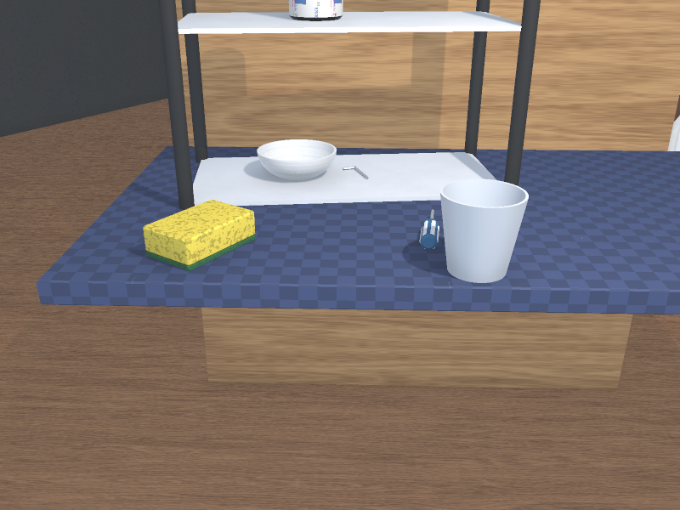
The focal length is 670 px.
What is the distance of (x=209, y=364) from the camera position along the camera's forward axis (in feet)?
5.216

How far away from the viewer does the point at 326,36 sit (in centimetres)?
127.2

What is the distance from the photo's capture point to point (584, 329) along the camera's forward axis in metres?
1.522

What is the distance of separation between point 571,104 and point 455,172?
1.394 feet

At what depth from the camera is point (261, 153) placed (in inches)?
40.12

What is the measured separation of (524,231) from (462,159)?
0.292 meters

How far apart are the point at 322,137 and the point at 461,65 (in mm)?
303

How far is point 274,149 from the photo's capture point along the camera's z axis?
1048 millimetres

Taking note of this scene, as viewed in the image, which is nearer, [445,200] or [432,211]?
[445,200]

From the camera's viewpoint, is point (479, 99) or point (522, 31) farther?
point (479, 99)

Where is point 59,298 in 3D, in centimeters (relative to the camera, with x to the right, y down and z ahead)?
(-30.1, 4.7, 72.2)

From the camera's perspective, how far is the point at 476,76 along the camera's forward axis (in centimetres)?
107.8

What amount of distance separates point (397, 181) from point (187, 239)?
382 millimetres

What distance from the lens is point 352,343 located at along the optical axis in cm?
155.5

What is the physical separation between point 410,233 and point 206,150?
1.396ft

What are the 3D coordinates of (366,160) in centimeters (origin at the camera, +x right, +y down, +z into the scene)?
(4.4, -15.4, 109.5)

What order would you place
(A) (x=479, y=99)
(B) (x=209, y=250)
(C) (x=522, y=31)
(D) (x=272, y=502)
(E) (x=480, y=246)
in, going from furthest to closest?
(D) (x=272, y=502), (A) (x=479, y=99), (C) (x=522, y=31), (B) (x=209, y=250), (E) (x=480, y=246)

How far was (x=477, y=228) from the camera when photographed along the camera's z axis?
2.219ft

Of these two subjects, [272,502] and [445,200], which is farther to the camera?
[272,502]

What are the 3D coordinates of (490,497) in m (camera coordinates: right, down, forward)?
(0.286, 0.460, 1.277)

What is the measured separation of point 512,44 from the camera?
1269 mm

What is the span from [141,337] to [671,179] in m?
1.332

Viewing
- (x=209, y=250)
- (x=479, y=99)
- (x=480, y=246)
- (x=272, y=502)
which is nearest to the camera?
(x=480, y=246)
